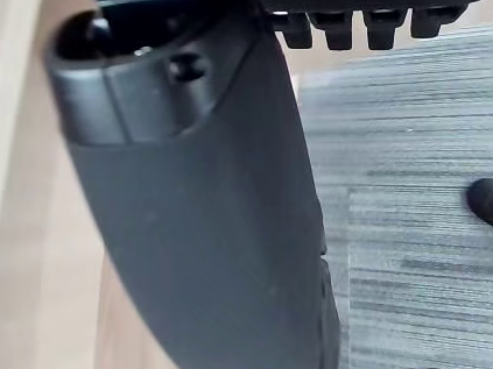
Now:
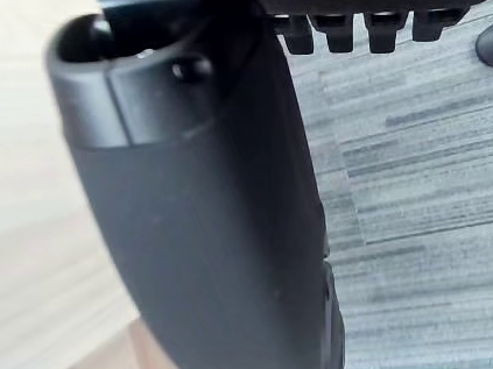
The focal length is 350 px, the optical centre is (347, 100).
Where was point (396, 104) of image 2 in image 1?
[418, 247]
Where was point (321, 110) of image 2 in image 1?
[340, 226]
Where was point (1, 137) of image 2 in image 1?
[33, 283]
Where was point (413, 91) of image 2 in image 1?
[438, 239]
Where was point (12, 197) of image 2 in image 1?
[25, 344]
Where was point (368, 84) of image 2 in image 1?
[394, 217]
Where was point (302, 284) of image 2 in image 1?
on the gripper
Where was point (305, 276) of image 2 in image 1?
on the gripper
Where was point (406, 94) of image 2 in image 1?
[430, 241]
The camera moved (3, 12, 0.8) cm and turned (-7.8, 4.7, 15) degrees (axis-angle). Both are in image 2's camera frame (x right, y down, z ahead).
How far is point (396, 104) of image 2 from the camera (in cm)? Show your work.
Match in image 1: (418, 247)
Lens distortion: small
Without the rotation = (418, 247) rotated by (7.8, -4.7, -15) degrees = (414, 174)
Shift in y = 174 - 104 = 70 px
Pixels from centre = 174 - 100 = 74 px
Depth = (focal length × move down - pixels from centre × move ahead) / shift = (350 × 12 - 74 × 0.8) / 70 = (4200 - 59.2) / 70 = 4140.8 / 70 = 59.2 cm
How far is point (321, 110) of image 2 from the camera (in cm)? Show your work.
Match in image 1: (340, 226)
Lens distortion: small
Without the rotation = (340, 226) rotated by (7.8, -4.7, -15) degrees = (338, 176)
Shift in y = 176 - 110 = 66 px
Pixels from centre = 176 - 100 = 76 px
Depth = (focal length × move down - pixels from centre × move ahead) / shift = (350 × 12 - 76 × 0.8) / 66 = (4200 - 60.8) / 66 = 4139.2 / 66 = 62.7 cm
